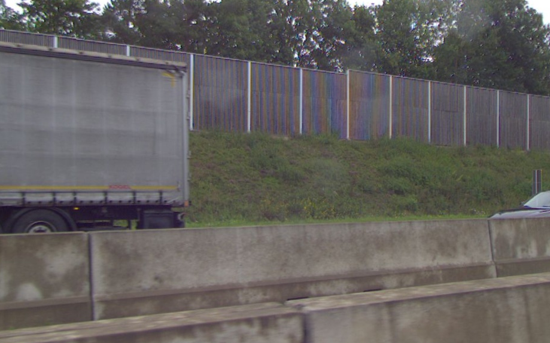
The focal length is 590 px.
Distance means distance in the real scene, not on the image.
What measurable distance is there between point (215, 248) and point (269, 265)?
2.42 ft

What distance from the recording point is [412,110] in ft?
149

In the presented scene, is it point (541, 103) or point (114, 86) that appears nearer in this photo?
point (114, 86)

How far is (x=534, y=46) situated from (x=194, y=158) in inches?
1803

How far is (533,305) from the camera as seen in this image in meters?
3.22

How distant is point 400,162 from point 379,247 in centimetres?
3112

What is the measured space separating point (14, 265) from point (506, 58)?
173ft

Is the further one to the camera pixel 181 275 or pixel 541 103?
pixel 541 103

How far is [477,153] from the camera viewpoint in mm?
45181

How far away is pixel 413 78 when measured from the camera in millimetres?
45580

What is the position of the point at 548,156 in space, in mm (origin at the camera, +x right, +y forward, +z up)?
(22646, 49149, 1235)

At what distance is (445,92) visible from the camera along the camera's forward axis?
4745 centimetres

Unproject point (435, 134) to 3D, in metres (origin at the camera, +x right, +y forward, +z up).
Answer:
(12.75, 46.83, 2.80)

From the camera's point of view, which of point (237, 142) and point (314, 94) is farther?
point (314, 94)

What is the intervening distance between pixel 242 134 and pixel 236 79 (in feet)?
3.89

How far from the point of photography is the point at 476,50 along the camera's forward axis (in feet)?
167

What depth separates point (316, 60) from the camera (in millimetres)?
45191

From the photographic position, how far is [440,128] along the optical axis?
4705 centimetres

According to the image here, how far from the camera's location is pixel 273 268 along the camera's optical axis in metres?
7.03

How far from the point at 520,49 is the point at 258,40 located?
28742 millimetres

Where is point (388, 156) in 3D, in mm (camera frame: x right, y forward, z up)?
(7317, 38167, 946)

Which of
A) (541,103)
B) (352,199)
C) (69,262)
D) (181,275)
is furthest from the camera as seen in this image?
(541,103)

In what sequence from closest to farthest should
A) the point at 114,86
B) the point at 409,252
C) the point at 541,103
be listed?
1. the point at 409,252
2. the point at 114,86
3. the point at 541,103
